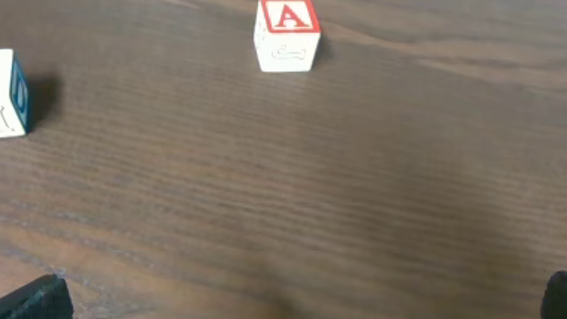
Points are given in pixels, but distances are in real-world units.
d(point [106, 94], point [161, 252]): 0.092 m
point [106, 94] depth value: 0.251 m
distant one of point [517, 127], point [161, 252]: point [517, 127]
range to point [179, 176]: 0.231 m
